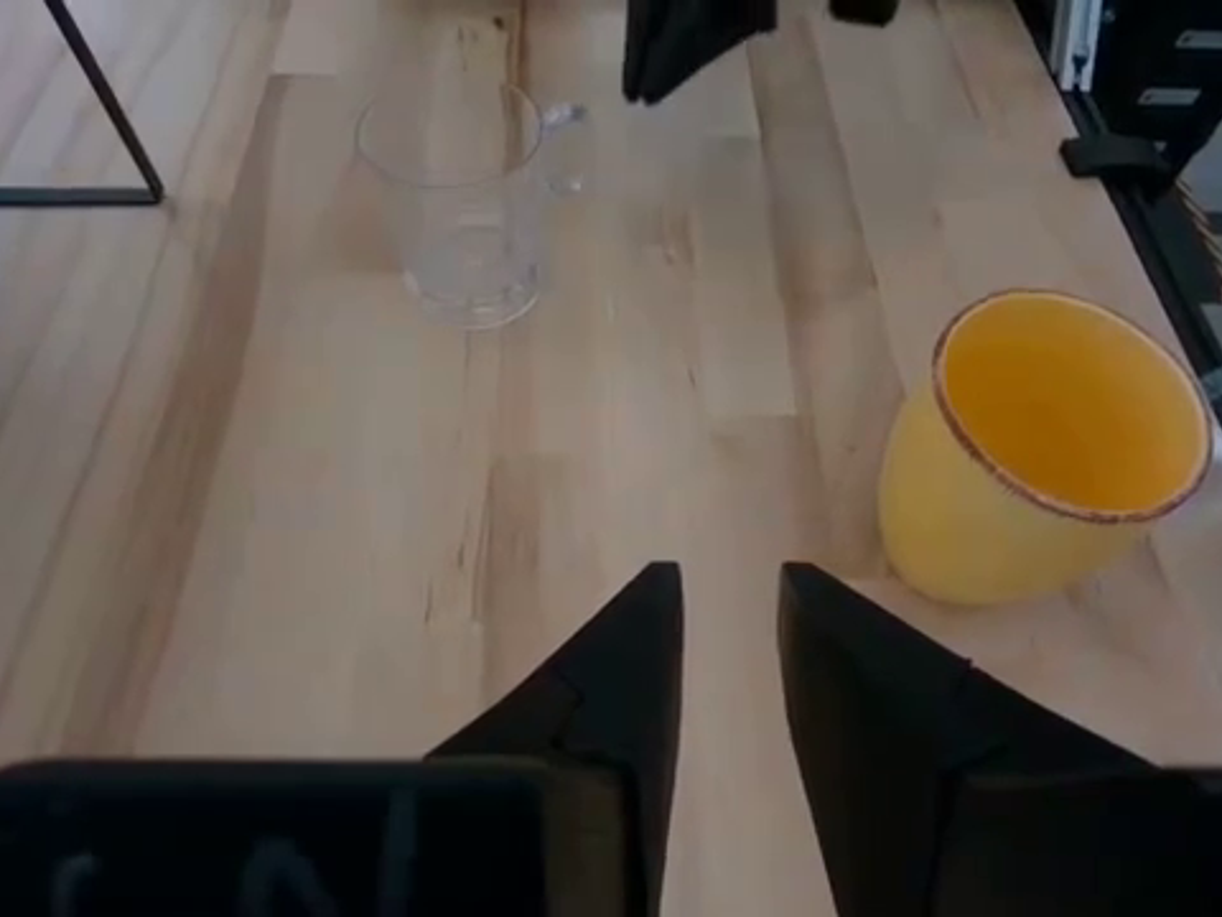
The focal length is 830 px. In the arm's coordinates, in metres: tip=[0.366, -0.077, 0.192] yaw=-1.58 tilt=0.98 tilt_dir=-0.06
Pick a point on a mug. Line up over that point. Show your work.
Mug: pixel (1045, 447)
Where the gripper would land: (660, 882)
Error right in the image ≈ 0.142 m
Error up in the image ≈ 0.140 m
Image right, in the arm's axes = (cos(yaw), sin(yaw)) = (cos(-1.58), sin(-1.58)) = (-0.009, -1.000)
Image up, in the arm's axes = (-sin(yaw), cos(yaw)) = (1.000, -0.009)
Move = error right × image right + error up × image up = 0.142 × (-0.009, -1.000) + 0.140 × (1.000, -0.009) = (0.139, -0.143) m
Target = tip + move = (0.366, -0.077) + (0.139, -0.143) = (0.505, -0.220) m
Length of the move = √(0.139² + (-0.143)²) = 0.199 m
Lined up to begin with (within 0.02 m)? 0.199 ≥ 0.02, so no
